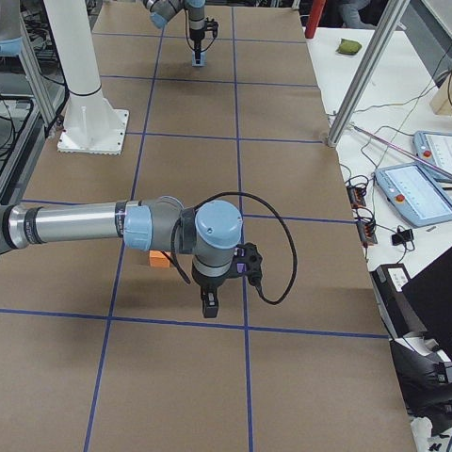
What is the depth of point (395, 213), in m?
1.361
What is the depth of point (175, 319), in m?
1.016
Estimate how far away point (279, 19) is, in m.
2.062
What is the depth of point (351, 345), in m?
0.975
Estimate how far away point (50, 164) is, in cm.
136.8
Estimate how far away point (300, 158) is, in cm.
139.6
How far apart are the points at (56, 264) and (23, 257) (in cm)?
11.5
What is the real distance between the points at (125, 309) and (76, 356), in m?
0.183
